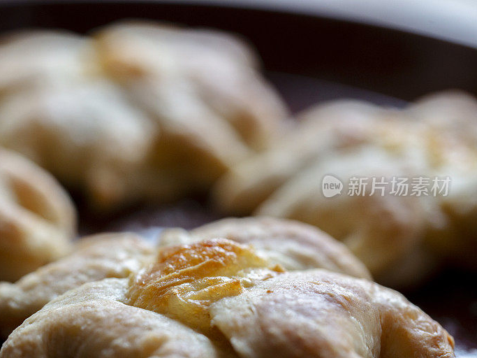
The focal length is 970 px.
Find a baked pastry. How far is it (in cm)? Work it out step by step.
Pixel: (225, 319)
Edge pixels: (9, 336), (435, 322)
Apparent span = √((435 − 9)² + (336 − 322)²) = 426 px
Actual span ≈ 8.6 cm
Distance = focal length × actual span ÷ apparent span = 970 × 8.6 ÷ 426 = 19.6 cm
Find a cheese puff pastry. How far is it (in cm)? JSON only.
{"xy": [141, 254], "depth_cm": 22.1}
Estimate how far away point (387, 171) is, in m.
0.26
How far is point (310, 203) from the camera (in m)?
0.26
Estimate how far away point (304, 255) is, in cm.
21.9
